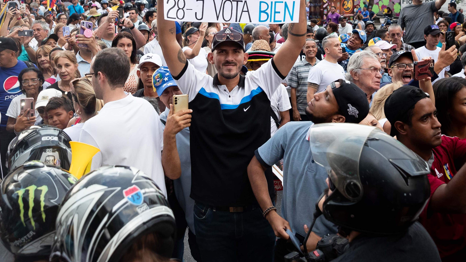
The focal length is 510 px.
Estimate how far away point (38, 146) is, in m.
2.506
